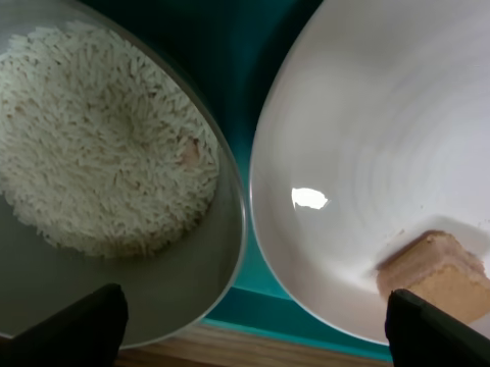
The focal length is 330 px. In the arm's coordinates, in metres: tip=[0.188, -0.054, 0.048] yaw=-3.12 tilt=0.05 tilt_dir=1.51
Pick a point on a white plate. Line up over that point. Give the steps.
White plate: at (421, 132)
Spot straight below the gripper: (255, 228)
Error right in the image ≈ 0.062 m
Error up in the image ≈ 0.033 m
Image right, in the arm's axes = (cos(yaw), sin(yaw)) = (cos(-3.12), sin(-3.12)) = (-1.000, -0.022)
Image up, in the arm's axes = (-sin(yaw), cos(yaw)) = (0.022, -1.000)
Move = error right × image right + error up × image up = 0.062 × (-1.000, -0.022) + 0.033 × (0.022, -1.000) = (-0.061, -0.034) m
Goal = tip + move = (0.188, -0.054) + (-0.061, -0.034) = (0.127, -0.088) m
Length of the move = √((-0.061)² + (-0.034)²) = 0.070 m
Lined up already (within 0.02 m)? 0.070 ≥ 0.02, so no
